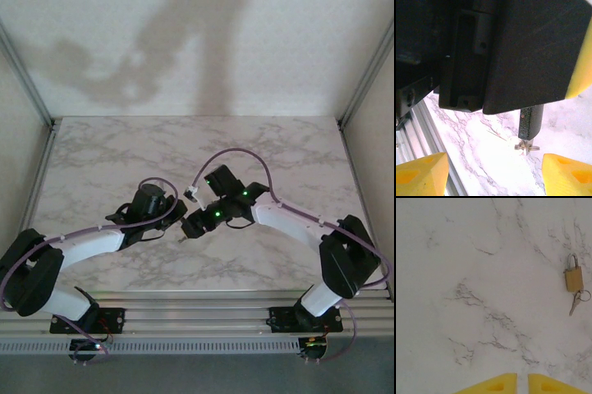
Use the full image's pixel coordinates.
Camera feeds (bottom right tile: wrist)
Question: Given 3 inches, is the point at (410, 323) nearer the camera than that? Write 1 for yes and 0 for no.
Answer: 0

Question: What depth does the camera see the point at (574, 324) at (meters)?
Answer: 0.309

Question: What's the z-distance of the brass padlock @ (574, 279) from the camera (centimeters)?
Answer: 29.0

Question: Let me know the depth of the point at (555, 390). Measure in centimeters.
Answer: 7.6

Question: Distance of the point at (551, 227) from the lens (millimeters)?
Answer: 269

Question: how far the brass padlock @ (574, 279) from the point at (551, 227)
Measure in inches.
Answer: 2.5

